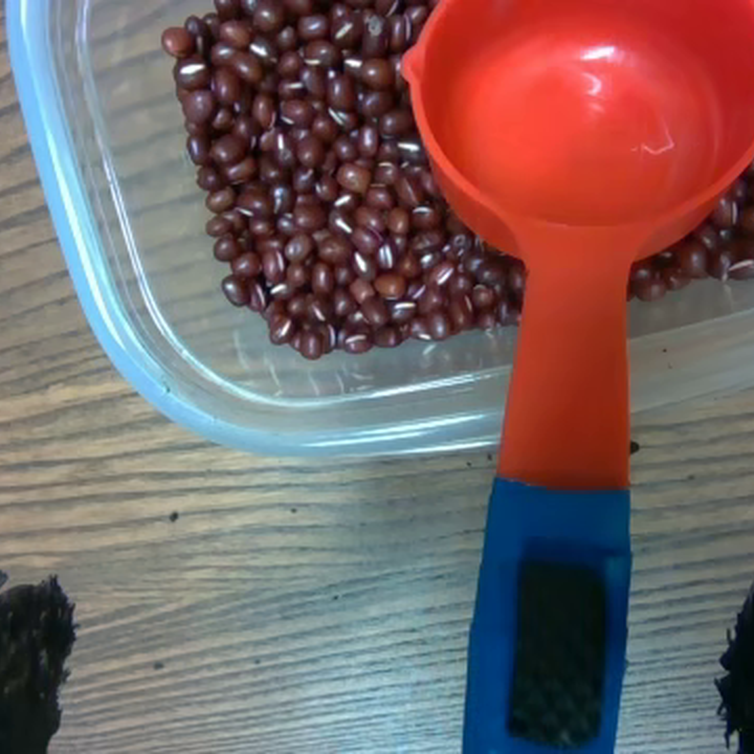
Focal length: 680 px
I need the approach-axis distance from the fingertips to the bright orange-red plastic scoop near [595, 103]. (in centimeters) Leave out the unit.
8
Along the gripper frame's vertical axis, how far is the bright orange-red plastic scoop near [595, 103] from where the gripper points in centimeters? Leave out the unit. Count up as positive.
6
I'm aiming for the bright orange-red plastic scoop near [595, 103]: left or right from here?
right
